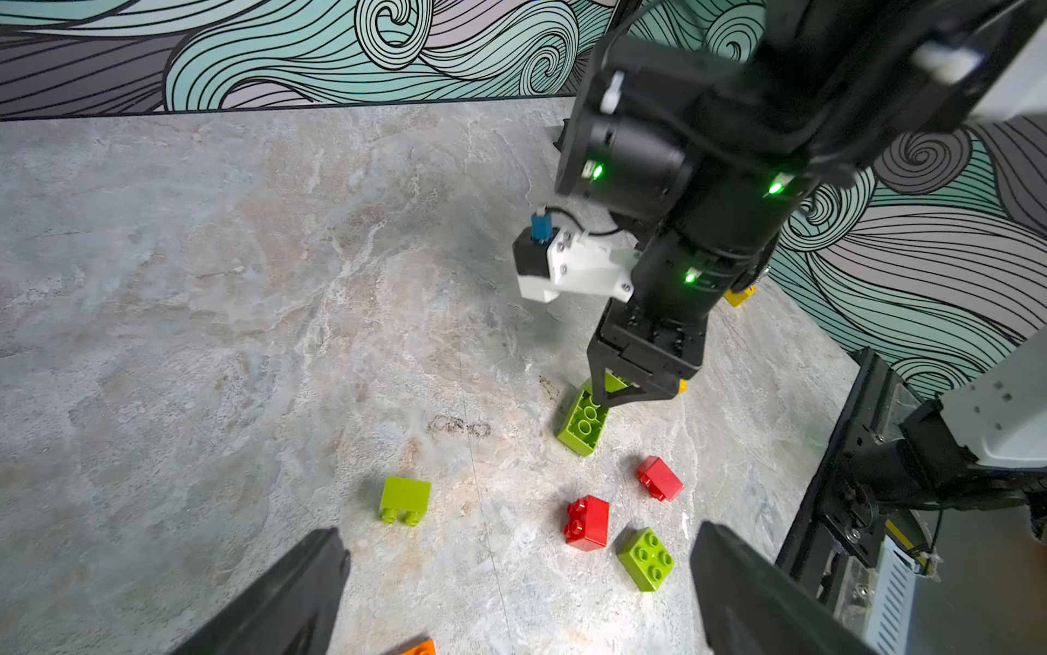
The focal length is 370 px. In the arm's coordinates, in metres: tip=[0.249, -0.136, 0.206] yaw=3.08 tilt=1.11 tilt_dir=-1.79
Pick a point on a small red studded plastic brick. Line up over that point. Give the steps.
Small red studded plastic brick: pixel (656, 476)
Where the gripper would land: (425, 587)
Gap right in the image ≈ 0.192 m
Gap up in the image ≈ 0.081 m
Image right, in the arm's axes = (cos(yaw), sin(yaw)) = (cos(3.08), sin(3.08)) = (-0.998, 0.062)
Image up, in the arm's axes = (-sin(yaw), cos(yaw)) = (-0.062, -0.998)
Move = gap right × image right + gap up × image up = 0.192 × (-0.998, 0.062) + 0.081 × (-0.062, -0.998) = (-0.197, -0.069) m
New position = tip + move = (0.249, -0.136) + (-0.197, -0.069) = (0.052, -0.205) m
Distance to move = √((-0.197)² + (-0.069)²) = 0.209 m
Lined up already (within 0.02 m)? 0.209 ≥ 0.02, so no
